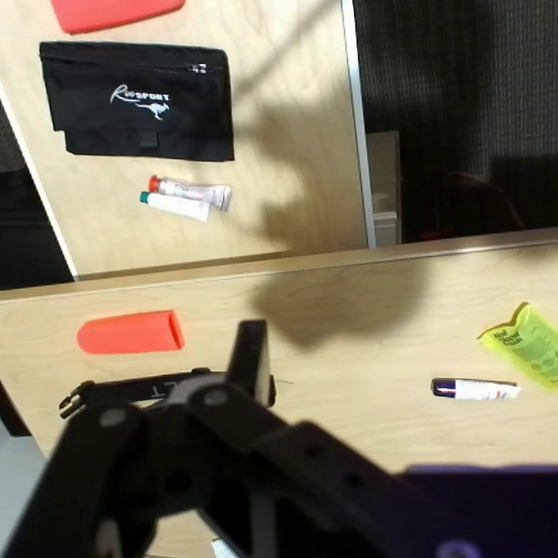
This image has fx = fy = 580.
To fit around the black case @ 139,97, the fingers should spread ten centimetres.
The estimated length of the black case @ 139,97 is seventeen centimetres.
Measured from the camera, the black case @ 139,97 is fifty-three centimetres away.
